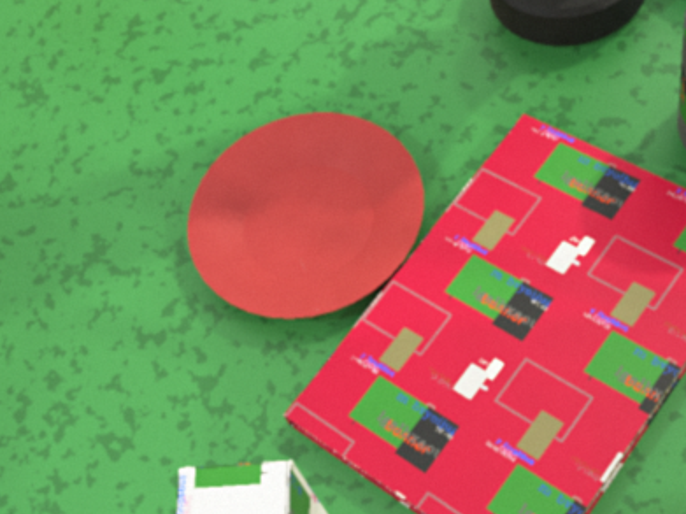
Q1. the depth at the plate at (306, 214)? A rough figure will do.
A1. 28 inches

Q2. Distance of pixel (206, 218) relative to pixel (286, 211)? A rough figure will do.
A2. 2 inches

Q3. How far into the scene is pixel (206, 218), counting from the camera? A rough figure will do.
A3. 28 inches

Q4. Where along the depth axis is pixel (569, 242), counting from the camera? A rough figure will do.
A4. 26 inches

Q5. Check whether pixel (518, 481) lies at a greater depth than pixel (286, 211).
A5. no

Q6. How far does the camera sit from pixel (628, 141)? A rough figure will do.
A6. 27 inches

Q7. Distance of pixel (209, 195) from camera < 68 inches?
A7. yes

